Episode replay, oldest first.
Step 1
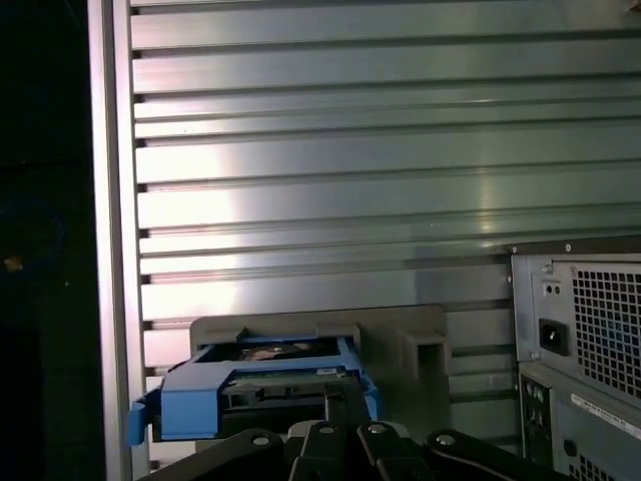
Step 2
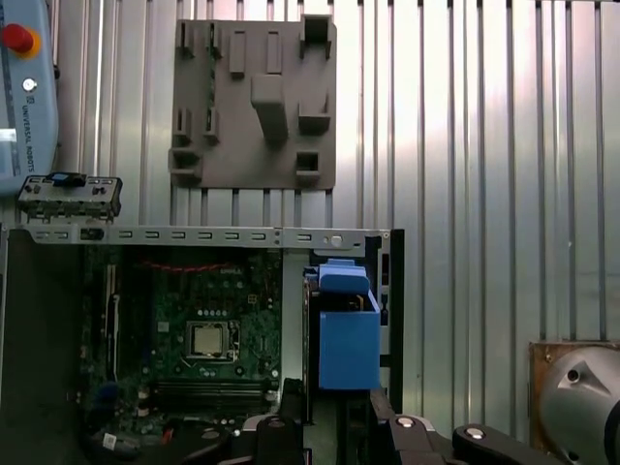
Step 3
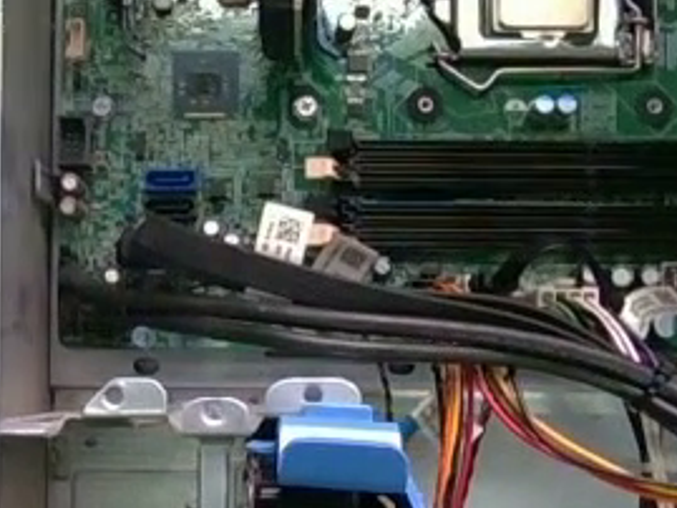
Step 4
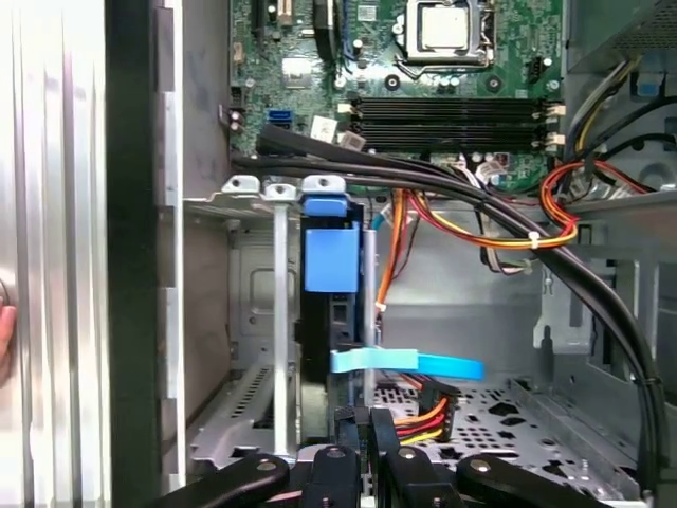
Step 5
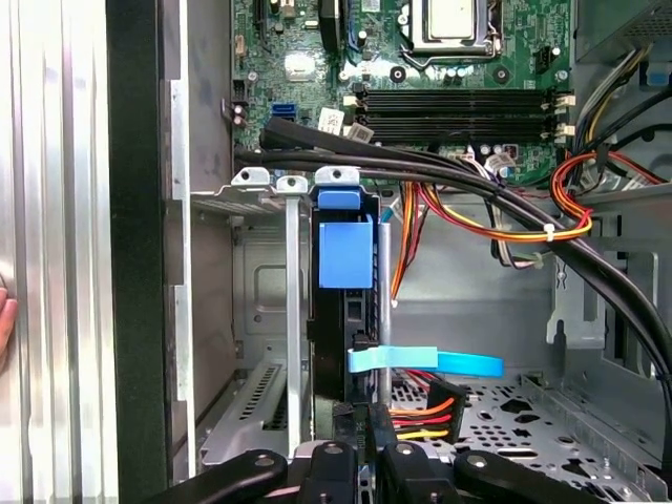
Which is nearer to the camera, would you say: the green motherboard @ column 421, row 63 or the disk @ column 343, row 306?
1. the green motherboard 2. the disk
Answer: 2
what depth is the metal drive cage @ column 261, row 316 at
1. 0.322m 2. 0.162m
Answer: 1
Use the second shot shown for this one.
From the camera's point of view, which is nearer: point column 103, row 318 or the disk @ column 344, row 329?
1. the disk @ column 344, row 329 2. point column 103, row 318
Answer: 1
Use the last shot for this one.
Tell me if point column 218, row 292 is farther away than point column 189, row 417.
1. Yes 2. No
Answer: 1
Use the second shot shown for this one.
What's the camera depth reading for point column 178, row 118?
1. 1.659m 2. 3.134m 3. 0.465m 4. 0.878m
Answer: 3
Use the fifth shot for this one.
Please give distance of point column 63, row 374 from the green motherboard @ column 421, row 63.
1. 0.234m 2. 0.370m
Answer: 2
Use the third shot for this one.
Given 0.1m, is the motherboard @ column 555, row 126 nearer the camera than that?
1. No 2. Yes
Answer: 1
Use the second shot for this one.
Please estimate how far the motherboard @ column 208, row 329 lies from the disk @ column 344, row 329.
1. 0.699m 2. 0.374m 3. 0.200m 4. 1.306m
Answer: 2
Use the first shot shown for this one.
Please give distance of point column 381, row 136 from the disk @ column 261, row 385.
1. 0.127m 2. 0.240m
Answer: 2
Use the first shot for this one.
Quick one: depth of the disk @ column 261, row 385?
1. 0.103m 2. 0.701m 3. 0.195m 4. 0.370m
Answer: 3
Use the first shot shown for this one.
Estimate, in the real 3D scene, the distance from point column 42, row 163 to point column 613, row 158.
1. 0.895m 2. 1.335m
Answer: 2
